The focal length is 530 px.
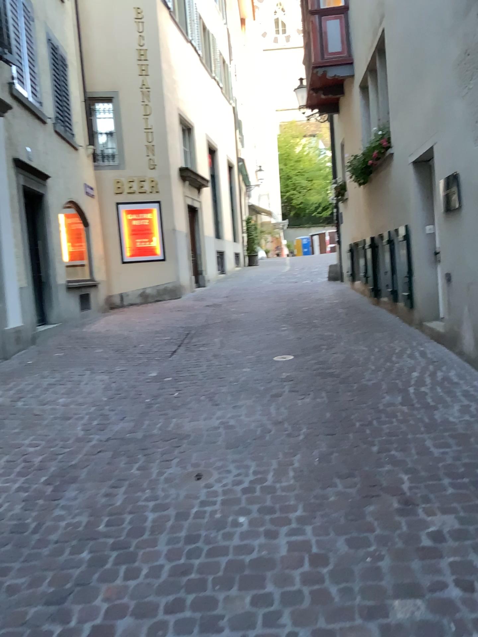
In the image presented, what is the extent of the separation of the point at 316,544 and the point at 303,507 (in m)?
0.31

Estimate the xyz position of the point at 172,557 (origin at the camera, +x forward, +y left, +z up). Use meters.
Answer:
(2.19, 0.27, -1.02)

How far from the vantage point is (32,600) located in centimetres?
204

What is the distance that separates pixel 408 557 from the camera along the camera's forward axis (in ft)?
6.68

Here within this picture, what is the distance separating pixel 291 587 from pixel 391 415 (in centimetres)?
186

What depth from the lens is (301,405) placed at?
397 cm

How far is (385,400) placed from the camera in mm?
3861

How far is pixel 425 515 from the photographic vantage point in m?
2.32

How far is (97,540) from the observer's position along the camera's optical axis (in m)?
2.39

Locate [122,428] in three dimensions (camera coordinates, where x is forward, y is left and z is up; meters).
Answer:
(3.81, 0.84, -0.84)

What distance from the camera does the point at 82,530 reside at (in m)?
2.49

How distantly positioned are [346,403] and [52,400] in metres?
2.45

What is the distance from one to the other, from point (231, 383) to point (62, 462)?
1820mm

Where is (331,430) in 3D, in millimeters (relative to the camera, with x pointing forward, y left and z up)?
(3416, -603, -770)

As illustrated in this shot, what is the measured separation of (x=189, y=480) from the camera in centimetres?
290

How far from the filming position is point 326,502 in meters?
2.50

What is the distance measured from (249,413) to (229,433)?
15.7 inches
